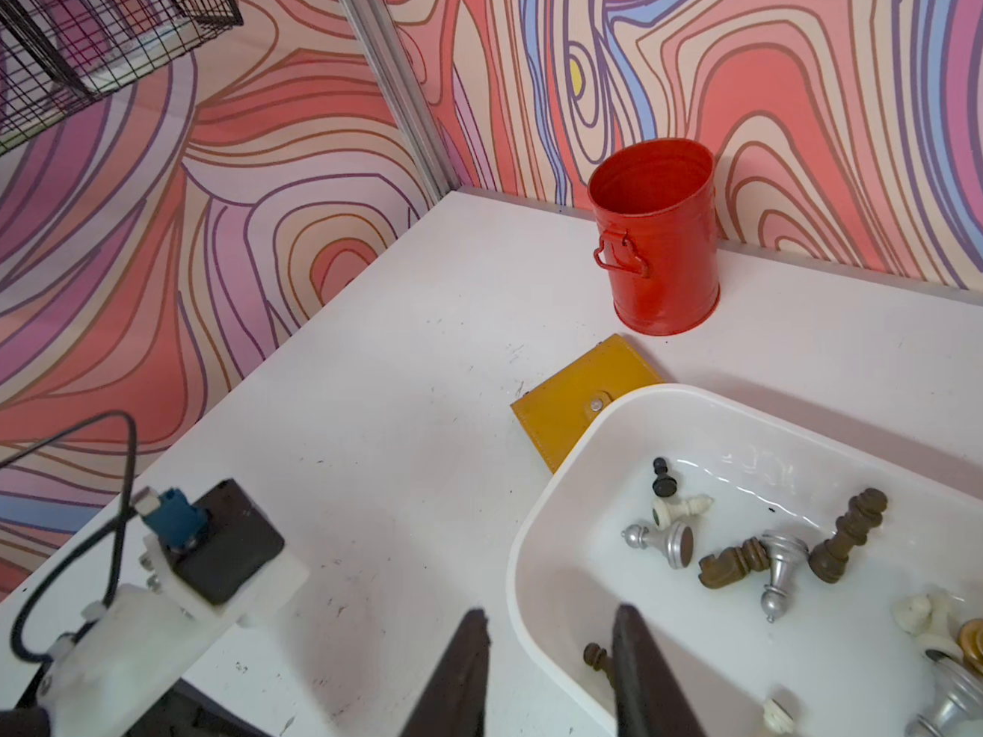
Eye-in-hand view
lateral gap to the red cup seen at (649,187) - 0.080 metres right
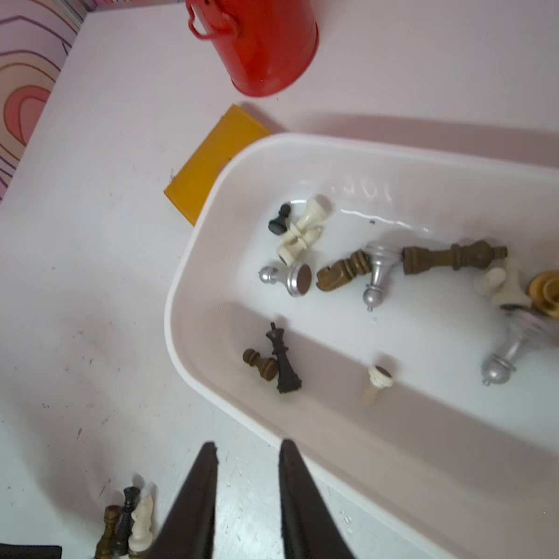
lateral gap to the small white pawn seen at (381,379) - 0.083 metres right
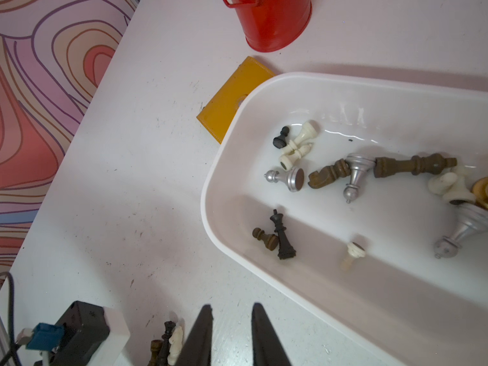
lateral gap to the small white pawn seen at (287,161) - 0.058 metres right
